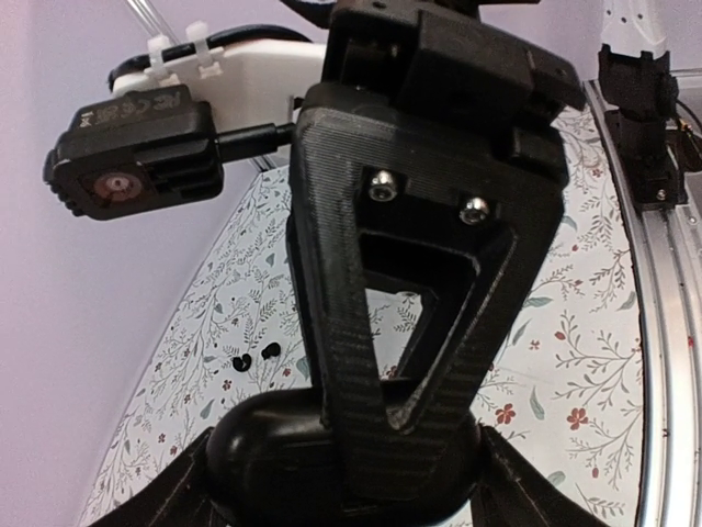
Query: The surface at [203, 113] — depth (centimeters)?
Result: I'd say 8.9 centimeters.
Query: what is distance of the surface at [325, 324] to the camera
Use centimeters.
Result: It's roughly 6.9 centimeters from the lens.
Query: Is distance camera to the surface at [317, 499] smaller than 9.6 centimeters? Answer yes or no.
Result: yes
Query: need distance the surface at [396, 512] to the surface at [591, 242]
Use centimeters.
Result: Approximately 37.1 centimeters.
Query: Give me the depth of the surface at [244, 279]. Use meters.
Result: 0.601 meters.
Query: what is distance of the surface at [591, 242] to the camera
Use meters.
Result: About 0.338 meters.
